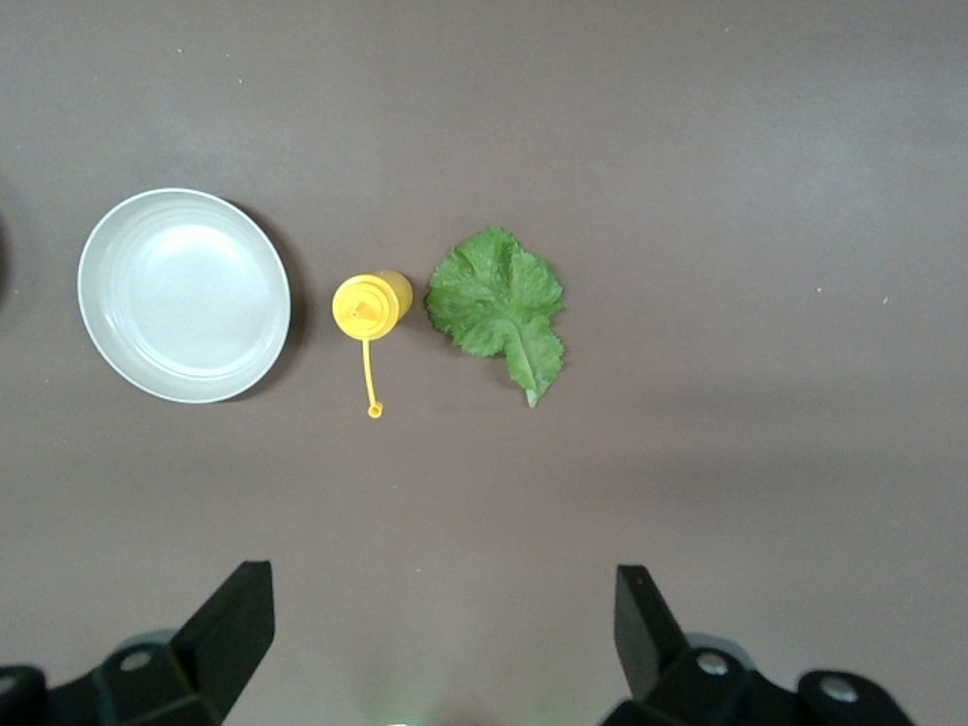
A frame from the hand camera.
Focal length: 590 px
Prompt: How much should the hand move up or down, in its own frame, to line up with the yellow squeeze bottle at (x=371, y=303)? Tell me briefly.
Response: Target offset 74 mm up.

Prompt: If the hand keeps moving straight where it points, how far until the fingertips are level with the leaf at (x=495, y=294)? Tell me briefly.
Response: About 393 mm.

Prompt: Would you say the leaf at (x=495, y=294) is left or right of the gripper? Tell me briefly.
Response: Easy: right.

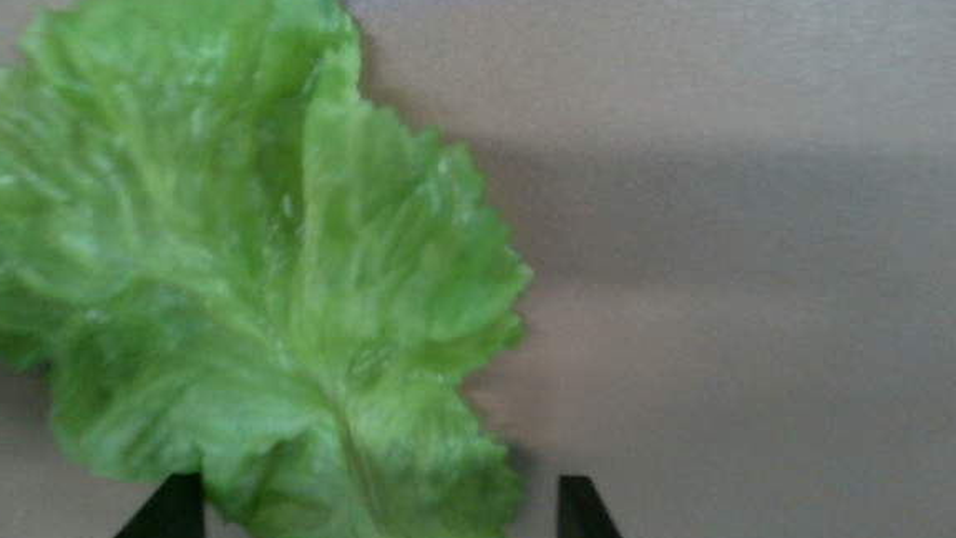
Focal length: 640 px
Prompt: How much should the hand move up or down, in its own frame, to line up with the lettuce leaf at (x=253, y=278)? Tell me briefly.
Response: Target offset 59 mm up.

Prompt: Would you say the lettuce leaf at (x=253, y=278) is left or right of the gripper? Tell me briefly.
Response: Easy: left.

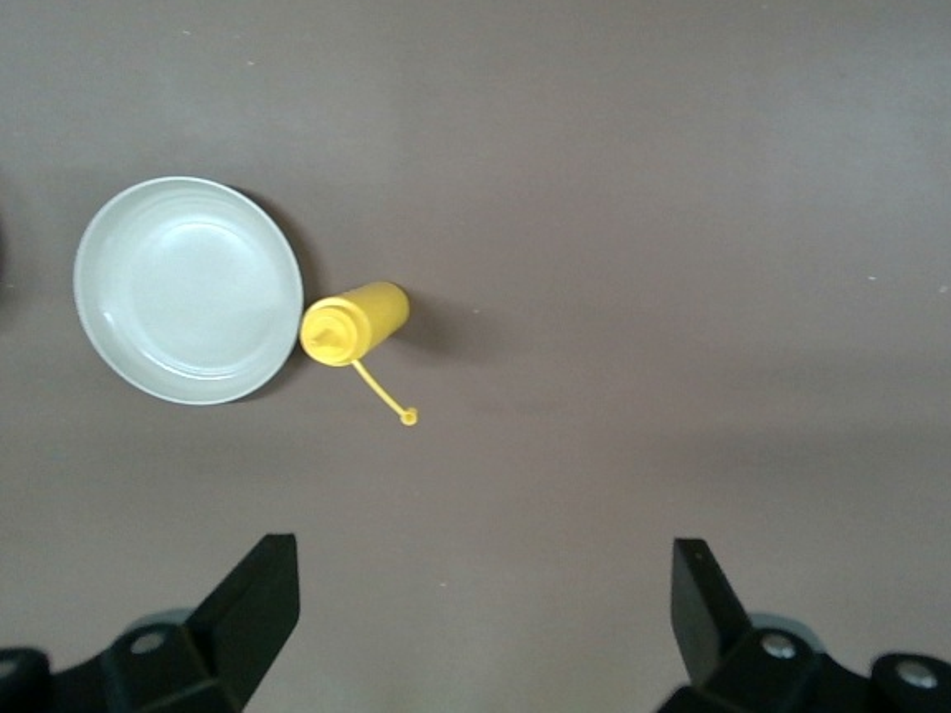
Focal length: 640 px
Prompt: How much should the hand move up or down, in its own frame, to line up with the yellow squeeze bottle at (x=342, y=325)? Tell me briefly.
Response: Target offset 26 mm up.

Prompt: Would you say the yellow squeeze bottle at (x=342, y=325) is left or right of the gripper? Tell me briefly.
Response: Easy: left.

